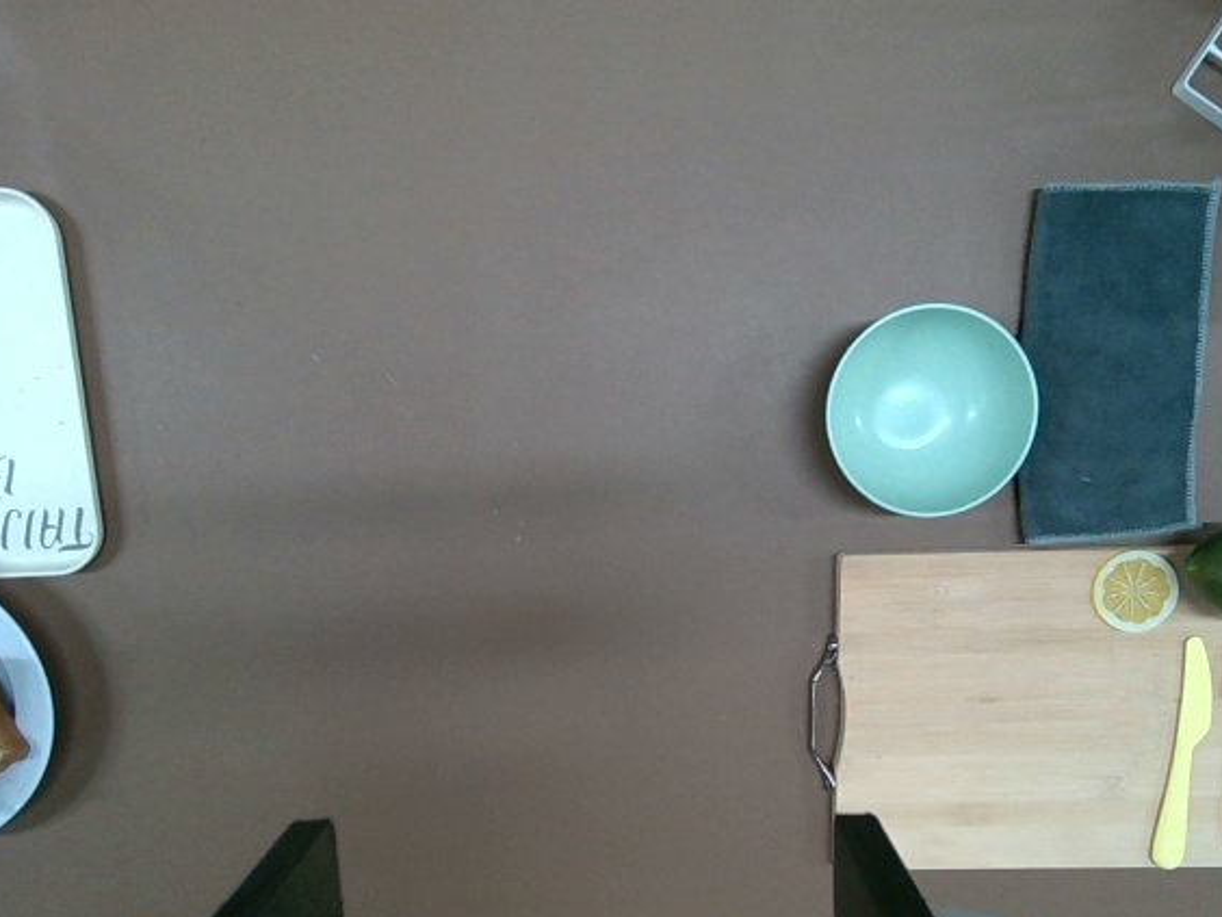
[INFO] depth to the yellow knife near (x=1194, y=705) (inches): 23.3
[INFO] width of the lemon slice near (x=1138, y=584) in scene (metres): 0.058
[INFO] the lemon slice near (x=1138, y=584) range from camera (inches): 22.7
